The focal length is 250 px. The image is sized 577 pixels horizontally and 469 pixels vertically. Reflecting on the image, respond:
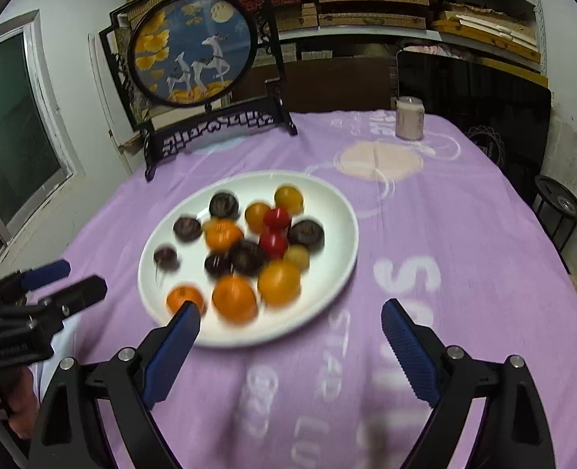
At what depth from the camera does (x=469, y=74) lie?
1.436 metres

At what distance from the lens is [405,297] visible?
21.0 centimetres

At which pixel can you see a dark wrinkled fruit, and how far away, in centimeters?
(247, 257), 23.9 centimeters

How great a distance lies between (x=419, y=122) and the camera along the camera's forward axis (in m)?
0.426

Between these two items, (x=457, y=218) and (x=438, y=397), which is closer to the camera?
(x=438, y=397)

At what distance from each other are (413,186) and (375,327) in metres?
0.230

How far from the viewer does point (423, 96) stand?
880mm

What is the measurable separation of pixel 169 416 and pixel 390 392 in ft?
0.614

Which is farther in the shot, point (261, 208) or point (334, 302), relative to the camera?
point (261, 208)

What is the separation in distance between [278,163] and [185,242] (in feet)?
0.749

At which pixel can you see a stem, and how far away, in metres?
(158, 272), 0.262 metres

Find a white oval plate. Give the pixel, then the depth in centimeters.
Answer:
(336, 223), 27.4 centimeters

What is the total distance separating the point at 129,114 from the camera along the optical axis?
45.8 cm

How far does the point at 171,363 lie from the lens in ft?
0.250

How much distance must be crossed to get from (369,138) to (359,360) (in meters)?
0.452

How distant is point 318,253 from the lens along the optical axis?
260 millimetres

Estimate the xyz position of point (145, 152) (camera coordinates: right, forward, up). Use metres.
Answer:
(-0.355, 0.510, 0.202)

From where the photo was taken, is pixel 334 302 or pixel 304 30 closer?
pixel 334 302

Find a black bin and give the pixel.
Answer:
[560,211]

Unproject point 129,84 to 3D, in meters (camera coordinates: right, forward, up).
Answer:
(-0.378, 0.410, 0.355)

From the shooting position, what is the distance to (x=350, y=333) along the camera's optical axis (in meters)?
0.197
